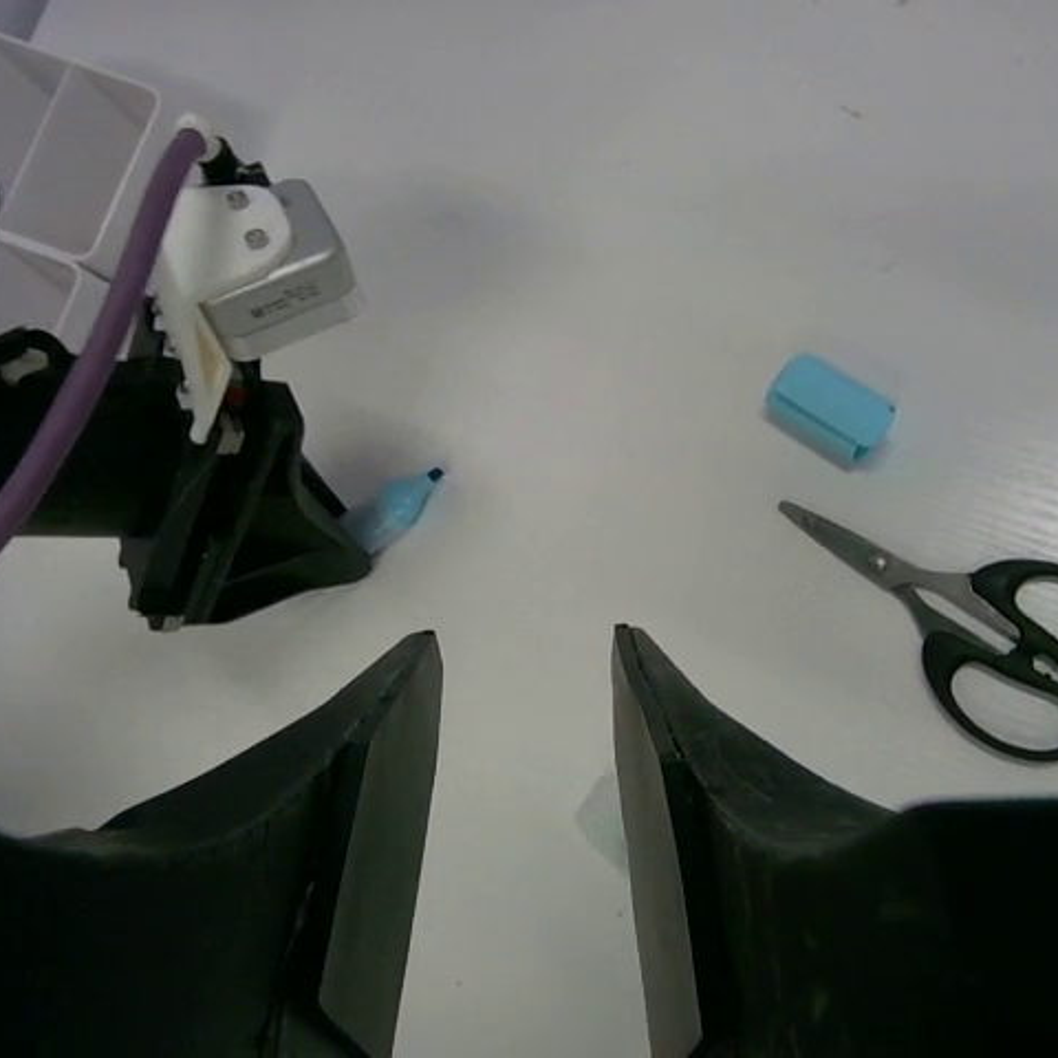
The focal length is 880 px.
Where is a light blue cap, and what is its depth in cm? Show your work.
Position in the image: (827, 408)
Endpoints: (777, 379), (883, 442)
Apparent size = √((883 − 777)² + (442 − 379)²) = 123 px
True size ≈ 4.2 cm
Depth = focal length × true size / apparent size = 880 × 4.2 / 123 = 30.0 cm
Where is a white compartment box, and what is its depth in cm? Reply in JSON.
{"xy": [69, 133], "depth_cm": 43.3}
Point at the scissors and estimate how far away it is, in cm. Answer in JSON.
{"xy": [984, 594], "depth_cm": 26.6}
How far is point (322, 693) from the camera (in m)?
0.377
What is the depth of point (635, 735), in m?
0.104
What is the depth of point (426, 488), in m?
0.372
